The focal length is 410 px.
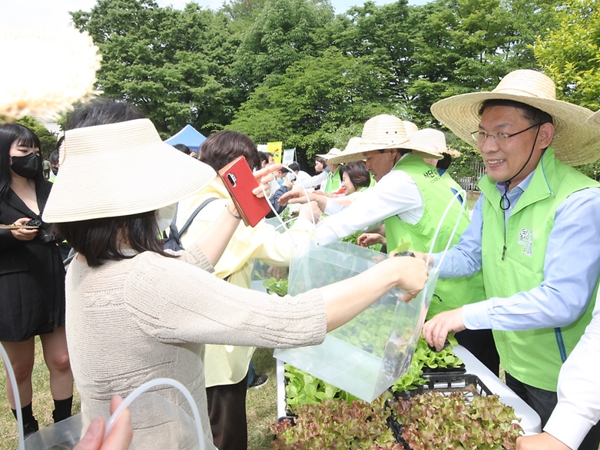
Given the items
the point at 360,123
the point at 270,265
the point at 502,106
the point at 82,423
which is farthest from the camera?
the point at 360,123

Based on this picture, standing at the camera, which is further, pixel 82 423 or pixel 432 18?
pixel 432 18

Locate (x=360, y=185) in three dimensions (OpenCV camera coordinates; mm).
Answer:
(915, -594, 6171)

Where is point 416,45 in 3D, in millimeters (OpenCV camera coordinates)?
(6997, -10727, 24510)

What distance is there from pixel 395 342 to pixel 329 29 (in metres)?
28.3

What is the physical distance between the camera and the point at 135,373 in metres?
1.11

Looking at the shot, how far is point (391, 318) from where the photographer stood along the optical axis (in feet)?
4.80

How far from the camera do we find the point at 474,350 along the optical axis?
2419 mm

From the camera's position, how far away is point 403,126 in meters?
2.97

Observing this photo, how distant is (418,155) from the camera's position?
9.79 ft

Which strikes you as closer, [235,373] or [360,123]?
[235,373]

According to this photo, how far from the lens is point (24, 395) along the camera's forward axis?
113 inches

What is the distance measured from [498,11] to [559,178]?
25.1m

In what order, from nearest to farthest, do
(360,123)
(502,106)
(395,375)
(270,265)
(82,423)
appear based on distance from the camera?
(82,423)
(395,375)
(502,106)
(270,265)
(360,123)

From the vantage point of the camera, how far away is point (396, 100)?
23889 mm

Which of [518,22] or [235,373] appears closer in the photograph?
[235,373]

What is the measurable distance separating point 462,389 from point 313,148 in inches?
868

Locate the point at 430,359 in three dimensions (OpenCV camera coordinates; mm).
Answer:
(560, 577, 1753)

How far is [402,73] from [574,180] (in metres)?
26.3

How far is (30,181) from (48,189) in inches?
4.5

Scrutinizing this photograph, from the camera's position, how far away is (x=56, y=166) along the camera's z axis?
4.38 metres

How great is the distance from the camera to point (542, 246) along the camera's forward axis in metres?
1.61

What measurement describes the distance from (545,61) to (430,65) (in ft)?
55.5
